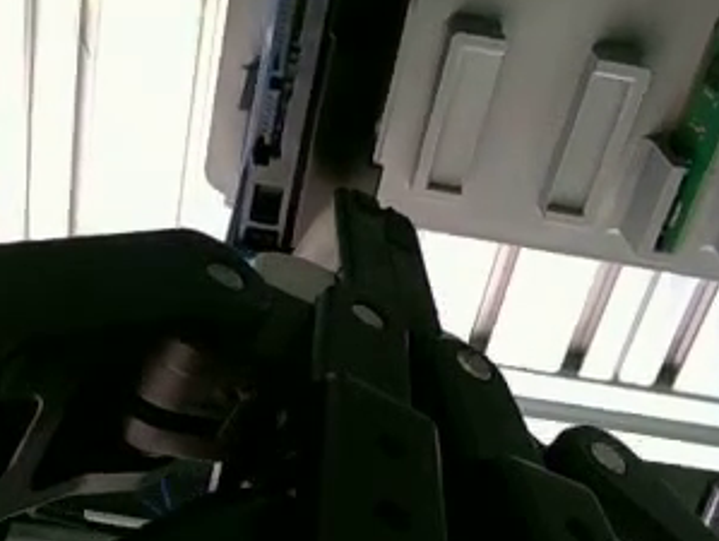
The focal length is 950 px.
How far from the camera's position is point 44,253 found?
100 millimetres

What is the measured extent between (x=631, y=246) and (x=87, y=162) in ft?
0.634

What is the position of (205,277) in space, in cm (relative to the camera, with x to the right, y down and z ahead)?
(-1.8, 0.1, 11.0)

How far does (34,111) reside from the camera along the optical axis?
0.329 m

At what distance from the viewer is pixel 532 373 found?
1.271 ft

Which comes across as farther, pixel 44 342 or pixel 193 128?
pixel 193 128

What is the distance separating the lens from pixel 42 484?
0.329ft

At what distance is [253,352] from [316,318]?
0.011 metres

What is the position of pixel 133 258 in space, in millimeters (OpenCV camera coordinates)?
(-26, -1, 107)

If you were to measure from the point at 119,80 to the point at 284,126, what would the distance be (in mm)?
173

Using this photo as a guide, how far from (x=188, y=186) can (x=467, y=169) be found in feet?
0.327

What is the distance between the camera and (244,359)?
10.9 centimetres

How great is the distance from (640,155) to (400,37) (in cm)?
19.1

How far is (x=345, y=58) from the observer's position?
16.6 centimetres

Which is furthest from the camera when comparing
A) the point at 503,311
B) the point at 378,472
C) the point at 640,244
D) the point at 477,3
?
the point at 503,311

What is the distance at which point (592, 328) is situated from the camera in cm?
37.9

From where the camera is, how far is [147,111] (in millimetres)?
330

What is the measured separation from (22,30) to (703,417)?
0.303 meters

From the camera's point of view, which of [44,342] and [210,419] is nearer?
[44,342]

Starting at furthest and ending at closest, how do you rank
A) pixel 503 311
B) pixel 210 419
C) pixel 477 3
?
pixel 503 311
pixel 477 3
pixel 210 419

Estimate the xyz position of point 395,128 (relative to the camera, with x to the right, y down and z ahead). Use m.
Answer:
(0.012, -0.048, 0.327)

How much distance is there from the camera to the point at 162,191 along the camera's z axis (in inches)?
13.59

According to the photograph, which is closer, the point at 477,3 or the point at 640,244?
the point at 477,3
